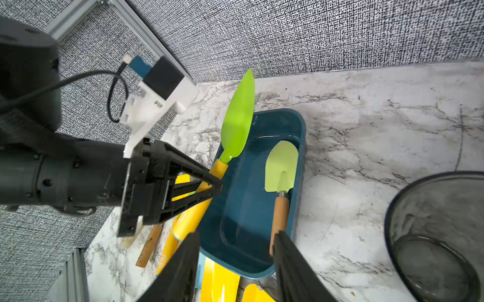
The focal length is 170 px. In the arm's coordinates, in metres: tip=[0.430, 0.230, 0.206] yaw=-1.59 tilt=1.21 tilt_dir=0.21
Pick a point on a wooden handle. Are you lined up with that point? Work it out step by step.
Wooden handle: at (281, 206)
Spot straight below the gripper: (312, 273)
Offset right in the picture ≈ -0.020 m
Offset up in the picture ≈ 0.079 m
Picture right, in the arm's axes = (cos(yaw), sin(yaw)) = (cos(-1.59), sin(-1.59)) = (-0.019, -1.000)
Picture up, in the arm's axes = (-sin(yaw), cos(yaw)) = (1.000, -0.019)
Move = offset right × picture right + offset up × picture up = -0.020 × (-0.019, -1.000) + 0.079 × (1.000, -0.019) = (0.079, 0.018) m
New position = tip + move = (0.430, 0.230) + (0.079, 0.018) = (0.509, 0.248) m
Distance to move = √(0.079² + 0.018²) = 0.081 m
Lined up (within 0.02 m)? 0.081 ≥ 0.02, so no
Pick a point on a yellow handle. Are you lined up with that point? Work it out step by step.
Yellow handle: at (192, 222)
Spot straight below the gripper: (312, 273)
Offset right in the picture ≈ -0.100 m
Offset up in the picture ≈ 0.041 m
Picture right, in the arm's axes = (cos(yaw), sin(yaw)) = (cos(-1.59), sin(-1.59)) = (-0.019, -1.000)
Picture up, in the arm's axes = (-sin(yaw), cos(yaw)) = (1.000, -0.019)
Move = offset right × picture right + offset up × picture up = -0.100 × (-0.019, -1.000) + 0.041 × (1.000, -0.019) = (0.043, 0.099) m
New position = tip + move = (0.430, 0.230) + (0.043, 0.099) = (0.473, 0.329) m
Distance to move = √(0.043² + 0.099²) = 0.108 m
Lined up (within 0.02 m)? 0.108 ≥ 0.02, so no
